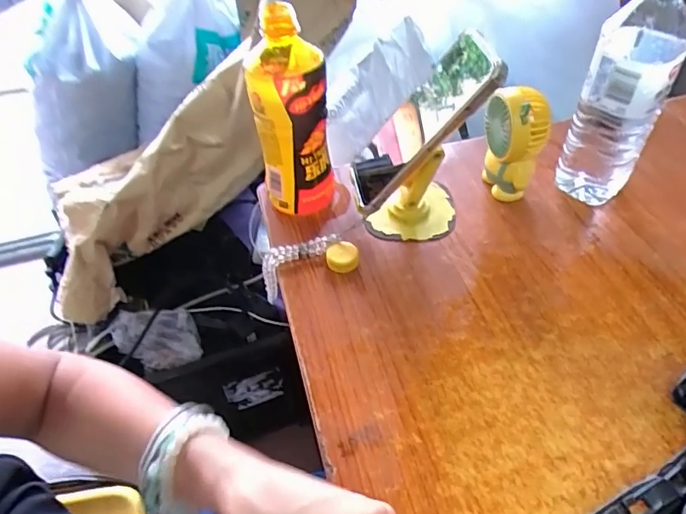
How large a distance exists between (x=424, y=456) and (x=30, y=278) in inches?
52.65

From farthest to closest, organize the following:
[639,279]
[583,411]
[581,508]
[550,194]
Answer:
[550,194]
[639,279]
[583,411]
[581,508]

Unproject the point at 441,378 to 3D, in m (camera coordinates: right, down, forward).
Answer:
(0.076, 0.094, 0.386)

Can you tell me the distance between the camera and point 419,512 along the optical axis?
322 millimetres

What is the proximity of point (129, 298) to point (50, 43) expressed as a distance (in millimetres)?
718

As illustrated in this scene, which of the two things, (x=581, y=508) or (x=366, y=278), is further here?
(x=366, y=278)

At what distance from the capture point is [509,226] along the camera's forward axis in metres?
0.489

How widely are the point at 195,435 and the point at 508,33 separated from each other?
94.4cm

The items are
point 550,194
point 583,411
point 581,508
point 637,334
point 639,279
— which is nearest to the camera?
point 581,508

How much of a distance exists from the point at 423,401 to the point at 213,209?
586 millimetres

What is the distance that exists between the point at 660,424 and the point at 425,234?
24.1 cm

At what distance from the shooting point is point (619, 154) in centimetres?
45.1

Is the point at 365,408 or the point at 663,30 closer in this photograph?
the point at 365,408

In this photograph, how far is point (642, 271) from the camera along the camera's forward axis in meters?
0.448

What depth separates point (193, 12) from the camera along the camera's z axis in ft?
3.638

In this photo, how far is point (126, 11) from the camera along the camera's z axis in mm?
1253

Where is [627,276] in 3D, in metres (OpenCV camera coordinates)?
(0.251, 0.017, 0.443)

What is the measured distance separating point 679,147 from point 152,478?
23.69 inches

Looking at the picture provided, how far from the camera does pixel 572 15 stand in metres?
0.919

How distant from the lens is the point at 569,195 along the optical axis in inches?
20.73

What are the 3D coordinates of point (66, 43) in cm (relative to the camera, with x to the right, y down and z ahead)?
(-62.3, -48.1, 113.2)

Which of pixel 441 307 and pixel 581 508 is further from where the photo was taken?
pixel 441 307

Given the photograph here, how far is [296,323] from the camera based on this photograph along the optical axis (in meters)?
0.423
